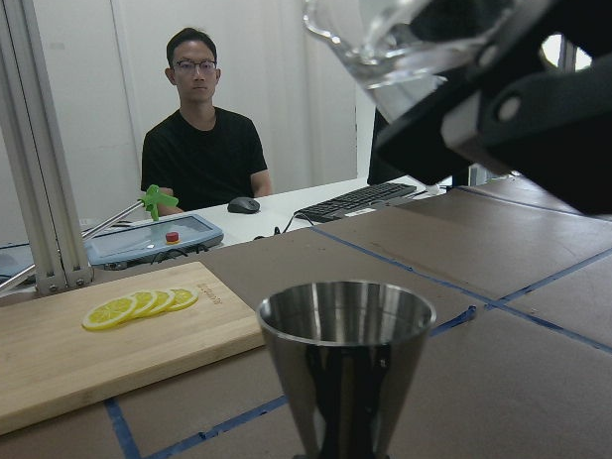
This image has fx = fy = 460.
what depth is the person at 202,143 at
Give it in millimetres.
1747 mm.
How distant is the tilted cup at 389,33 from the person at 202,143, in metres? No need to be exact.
1.71 m.
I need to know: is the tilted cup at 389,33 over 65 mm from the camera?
Yes.
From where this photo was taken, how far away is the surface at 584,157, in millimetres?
71 mm.
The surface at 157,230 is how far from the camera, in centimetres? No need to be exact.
113 cm.
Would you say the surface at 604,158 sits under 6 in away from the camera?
Yes.
